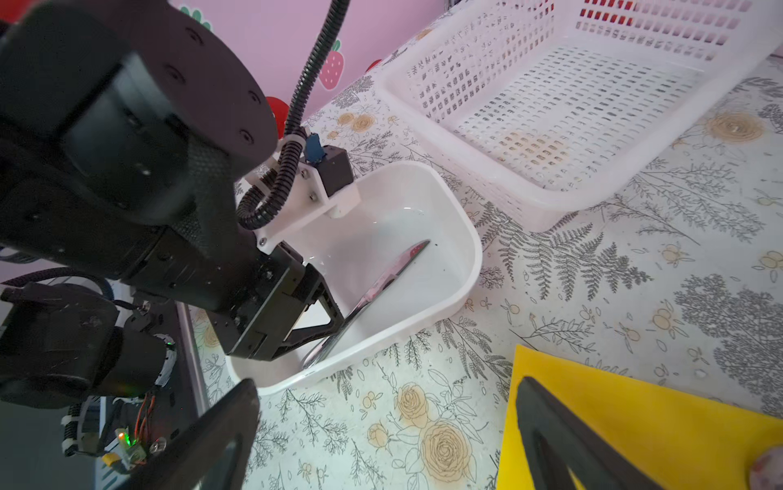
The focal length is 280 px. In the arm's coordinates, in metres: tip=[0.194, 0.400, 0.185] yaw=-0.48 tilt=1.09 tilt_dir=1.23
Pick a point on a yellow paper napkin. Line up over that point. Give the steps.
Yellow paper napkin: pixel (678, 424)
Going straight down, the gripper lands at: (439, 422)
Offset right in the picture: about 0.164 m
Offset up in the picture: about -0.005 m
Picture right, in the arm's axes = (cos(yaw), sin(yaw)) = (cos(-0.48), sin(-0.48)) = (0.887, -0.462)
Picture up, in the arm's axes = (-sin(yaw), cos(yaw)) = (0.462, 0.887)
Move = offset right * picture right + offset up * picture up = 0.164 * (0.887, -0.462) + (-0.005) * (0.462, 0.887) = (0.143, -0.080) m
Target = tip + move = (0.194, 0.400) + (0.143, -0.080) = (0.337, 0.320) m
Length of the move = sqrt(0.143^2 + (-0.080)^2) = 0.164 m
Lined up to begin with (within 0.02 m)? 0.164 >= 0.02, so no
